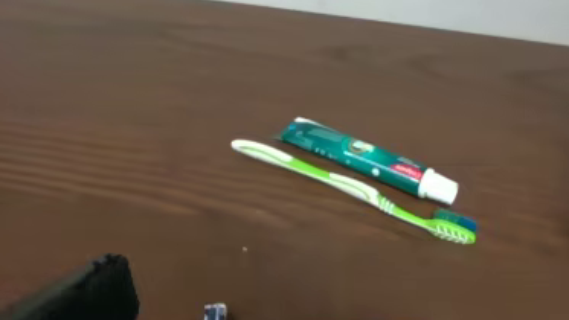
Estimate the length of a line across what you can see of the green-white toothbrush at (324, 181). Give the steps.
Actual span ≈ 18.2 cm
Edge pixels: (233, 148), (474, 235)
Span in the image = √((474 − 233)² + (235 − 148)²) = 256 px
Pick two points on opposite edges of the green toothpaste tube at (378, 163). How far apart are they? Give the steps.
Actual span ≈ 14.0 cm
Edge pixels: (288, 126), (456, 195)
Span in the image = √((456 − 288)² + (195 − 126)²) = 182 px
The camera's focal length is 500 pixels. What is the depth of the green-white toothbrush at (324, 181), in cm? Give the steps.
Depth = focal length × actual span / span in the image = 500 × 18.2 / 256 = 35.5 cm
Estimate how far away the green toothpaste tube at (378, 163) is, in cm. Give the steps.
Depth = focal length × actual span / span in the image = 500 × 14.0 / 182 = 38.5 cm
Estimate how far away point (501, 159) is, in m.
0.41
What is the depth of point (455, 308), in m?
0.28
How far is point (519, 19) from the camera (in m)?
0.60
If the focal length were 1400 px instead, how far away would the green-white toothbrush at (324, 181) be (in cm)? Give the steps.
Depth = focal length × actual span / span in the image = 1400 × 18.2 / 256 = 99.5 cm
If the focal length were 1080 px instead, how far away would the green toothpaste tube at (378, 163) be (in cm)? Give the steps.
Depth = focal length × actual span / span in the image = 1080 × 14.0 / 182 = 83.1 cm
